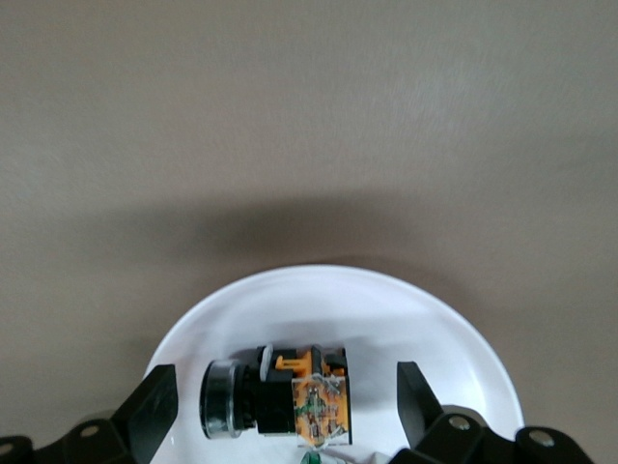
I want to know how far the spot at pixel (588, 423) is from the camera. Roughly is fine.
19 cm
Depth to the spot at pixel (594, 51), please. Roughly is fine.
16 cm
how far between the spot at pixel (501, 101) and the spot at pixel (13, 162)
Roughly is fine.
23 cm
What distance separates the spot at pixel (13, 162) from the camera? Roughly is fine.
18 cm
